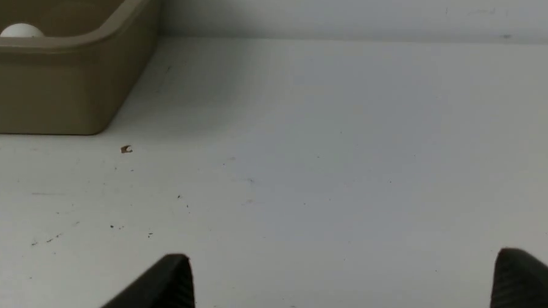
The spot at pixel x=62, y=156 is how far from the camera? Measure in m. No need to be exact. approx. 0.42 metres
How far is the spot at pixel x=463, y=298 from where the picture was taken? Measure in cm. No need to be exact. approx. 30 centimetres
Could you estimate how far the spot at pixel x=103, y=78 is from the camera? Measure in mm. approx. 409 millimetres
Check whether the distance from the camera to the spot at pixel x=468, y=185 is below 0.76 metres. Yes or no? yes
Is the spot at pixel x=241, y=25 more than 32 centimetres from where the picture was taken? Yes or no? yes
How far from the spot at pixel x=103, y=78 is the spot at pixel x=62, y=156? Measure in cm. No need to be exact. approx. 7 centimetres
